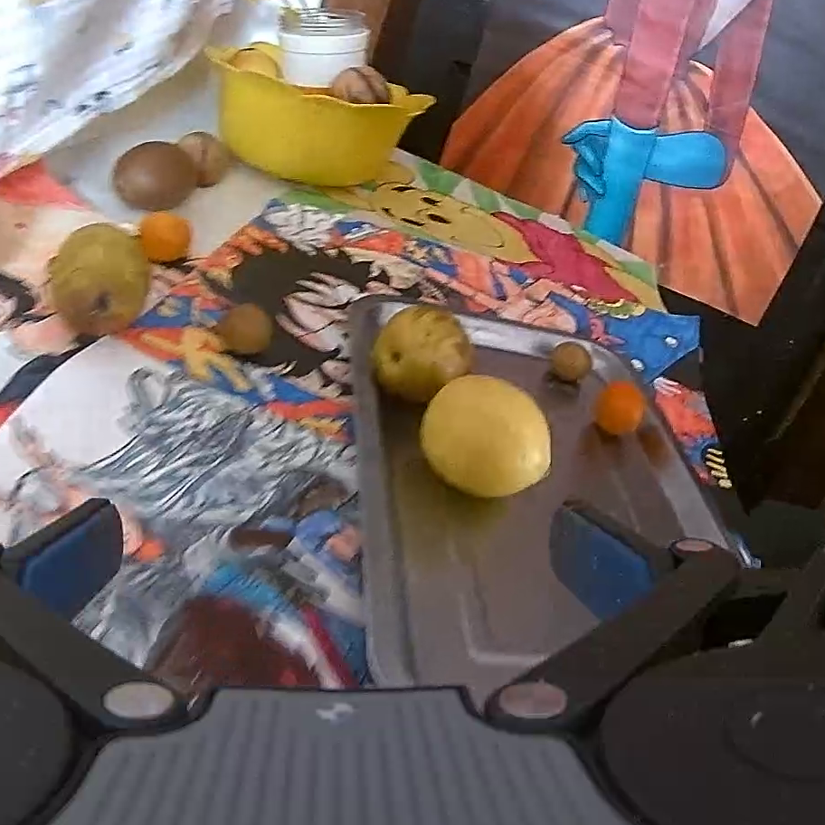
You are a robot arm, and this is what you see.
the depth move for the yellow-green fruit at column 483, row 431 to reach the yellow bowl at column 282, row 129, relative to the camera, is farther
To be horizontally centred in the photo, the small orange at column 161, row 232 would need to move right.
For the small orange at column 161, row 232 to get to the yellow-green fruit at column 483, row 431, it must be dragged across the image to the right.
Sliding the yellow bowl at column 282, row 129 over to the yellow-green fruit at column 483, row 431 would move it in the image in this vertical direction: down.
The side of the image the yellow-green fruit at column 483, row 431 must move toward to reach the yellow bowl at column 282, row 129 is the left.
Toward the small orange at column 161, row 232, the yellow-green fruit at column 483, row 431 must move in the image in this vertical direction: up.
